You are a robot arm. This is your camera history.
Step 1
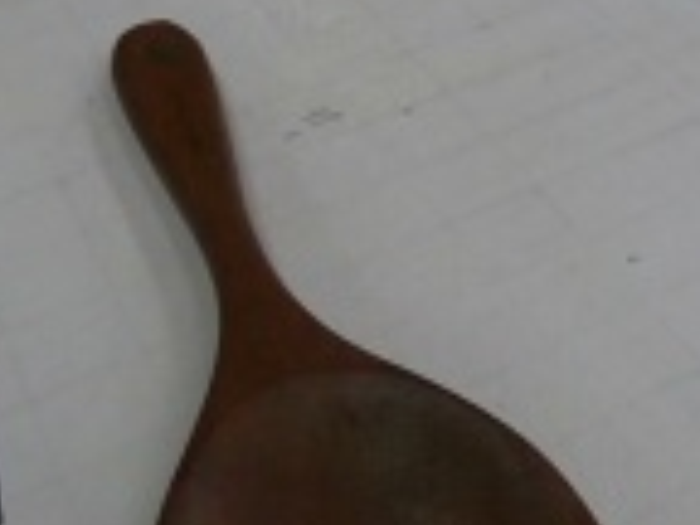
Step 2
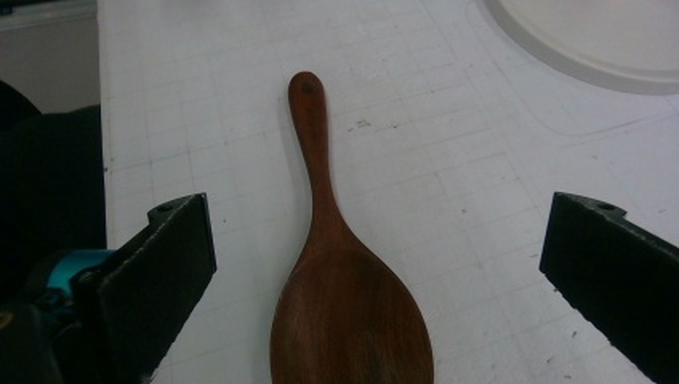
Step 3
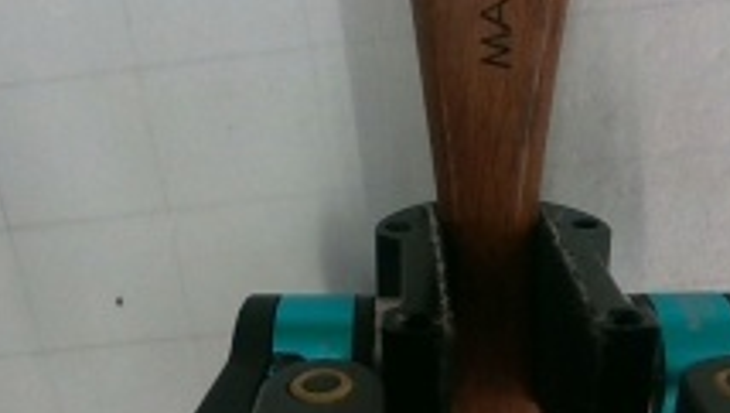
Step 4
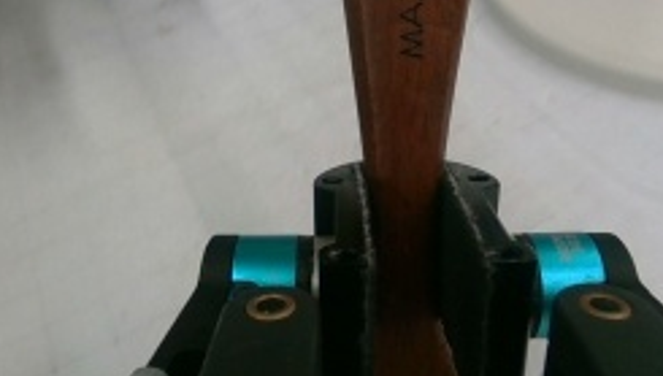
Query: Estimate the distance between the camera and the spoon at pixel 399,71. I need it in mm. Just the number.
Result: 83
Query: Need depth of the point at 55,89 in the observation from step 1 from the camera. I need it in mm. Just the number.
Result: 271
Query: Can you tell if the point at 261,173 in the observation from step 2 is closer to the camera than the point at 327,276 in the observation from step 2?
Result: No
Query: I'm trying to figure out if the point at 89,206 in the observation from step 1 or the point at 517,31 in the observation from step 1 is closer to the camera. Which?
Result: point at 89,206 in the observation from step 1
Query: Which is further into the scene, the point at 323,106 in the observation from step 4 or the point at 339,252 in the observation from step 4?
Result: point at 323,106 in the observation from step 4
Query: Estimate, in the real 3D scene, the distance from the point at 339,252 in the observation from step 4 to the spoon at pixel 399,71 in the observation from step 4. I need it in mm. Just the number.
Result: 27
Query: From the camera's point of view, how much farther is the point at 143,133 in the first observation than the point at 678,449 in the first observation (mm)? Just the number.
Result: 51
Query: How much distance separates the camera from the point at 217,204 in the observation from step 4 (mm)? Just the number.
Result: 251
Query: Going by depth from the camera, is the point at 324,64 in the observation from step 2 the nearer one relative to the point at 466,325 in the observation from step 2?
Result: No
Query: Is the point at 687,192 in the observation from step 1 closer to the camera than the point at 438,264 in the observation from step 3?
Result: No
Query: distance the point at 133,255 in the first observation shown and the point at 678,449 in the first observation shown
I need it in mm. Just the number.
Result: 120
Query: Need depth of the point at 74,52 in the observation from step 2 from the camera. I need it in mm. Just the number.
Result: 1064
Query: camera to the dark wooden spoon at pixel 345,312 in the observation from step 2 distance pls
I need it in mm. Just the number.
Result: 164
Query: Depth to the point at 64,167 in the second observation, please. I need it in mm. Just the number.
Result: 318
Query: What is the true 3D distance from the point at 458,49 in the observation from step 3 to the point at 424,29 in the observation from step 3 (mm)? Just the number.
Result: 4
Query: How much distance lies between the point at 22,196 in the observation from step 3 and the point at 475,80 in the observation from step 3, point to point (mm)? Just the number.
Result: 68
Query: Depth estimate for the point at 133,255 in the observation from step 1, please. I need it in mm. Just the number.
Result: 231
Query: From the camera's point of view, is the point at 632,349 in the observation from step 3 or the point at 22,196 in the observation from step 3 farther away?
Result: point at 22,196 in the observation from step 3
